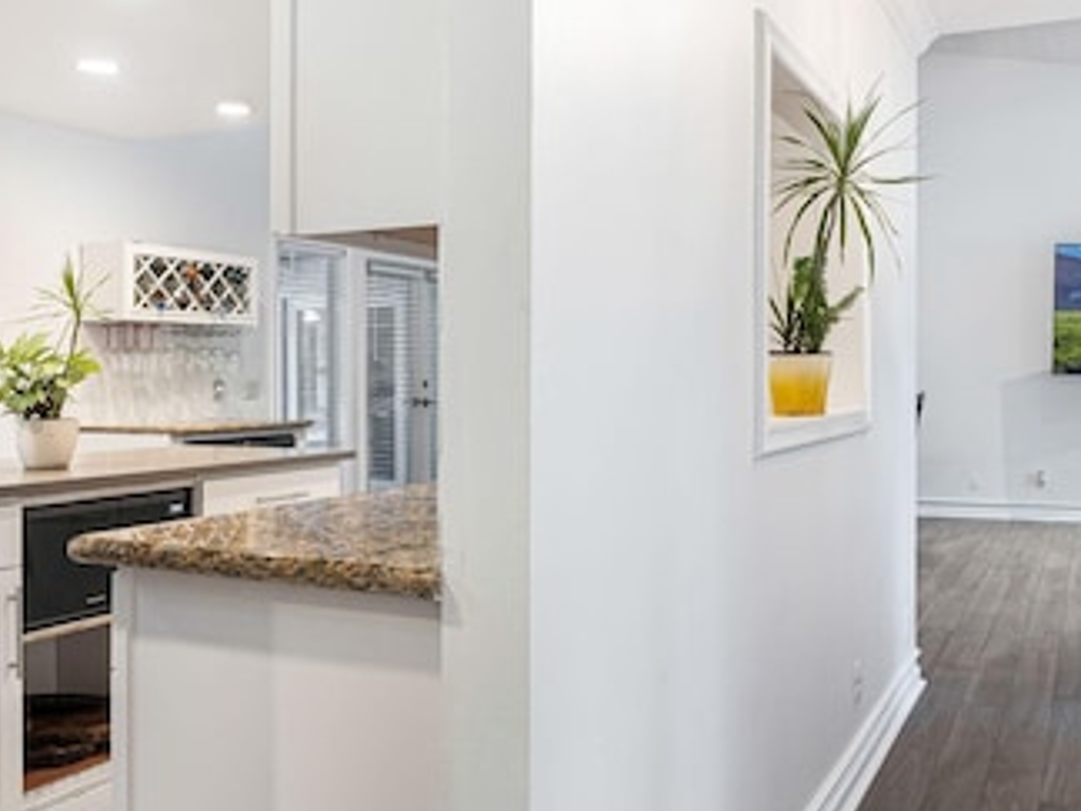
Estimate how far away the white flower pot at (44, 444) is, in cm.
291.6
